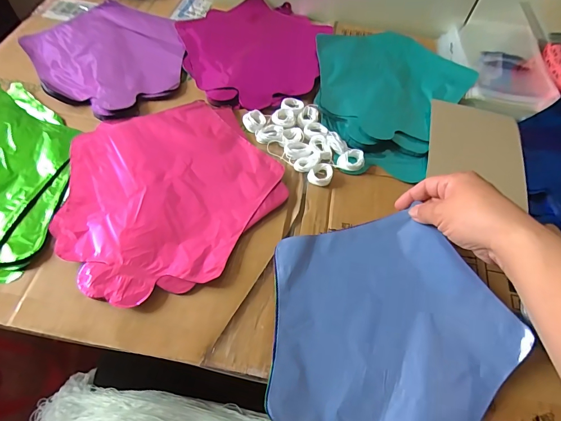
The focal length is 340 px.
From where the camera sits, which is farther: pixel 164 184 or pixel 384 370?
pixel 164 184

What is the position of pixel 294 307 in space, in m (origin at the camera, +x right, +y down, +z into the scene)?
(0.013, 0.092, 0.328)

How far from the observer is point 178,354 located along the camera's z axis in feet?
1.00

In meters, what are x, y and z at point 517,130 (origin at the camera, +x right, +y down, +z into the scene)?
(0.324, -0.109, 0.468)

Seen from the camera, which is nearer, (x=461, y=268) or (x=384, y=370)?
(x=384, y=370)

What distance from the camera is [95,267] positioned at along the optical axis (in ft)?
1.08

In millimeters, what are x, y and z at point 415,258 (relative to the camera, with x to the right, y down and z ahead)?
(140, 50, 354)

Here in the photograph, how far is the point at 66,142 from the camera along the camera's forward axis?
1.347 ft

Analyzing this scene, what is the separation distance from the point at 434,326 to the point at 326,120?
0.28 m

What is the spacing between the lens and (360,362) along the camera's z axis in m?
0.31

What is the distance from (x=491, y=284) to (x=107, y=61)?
1.883 ft

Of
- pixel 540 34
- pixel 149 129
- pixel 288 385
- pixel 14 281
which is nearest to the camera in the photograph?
pixel 288 385

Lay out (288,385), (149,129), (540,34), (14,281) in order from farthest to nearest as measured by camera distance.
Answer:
(540,34) → (149,129) → (14,281) → (288,385)

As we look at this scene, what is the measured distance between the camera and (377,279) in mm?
347

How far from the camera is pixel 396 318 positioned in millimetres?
331

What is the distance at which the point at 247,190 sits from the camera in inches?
15.51

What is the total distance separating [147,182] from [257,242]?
14.2cm

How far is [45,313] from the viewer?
316 mm

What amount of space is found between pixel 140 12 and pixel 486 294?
653mm

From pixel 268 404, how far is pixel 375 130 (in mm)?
337

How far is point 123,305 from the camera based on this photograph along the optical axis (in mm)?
313

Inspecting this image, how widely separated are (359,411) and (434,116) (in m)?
0.38

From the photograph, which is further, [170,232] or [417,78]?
[417,78]
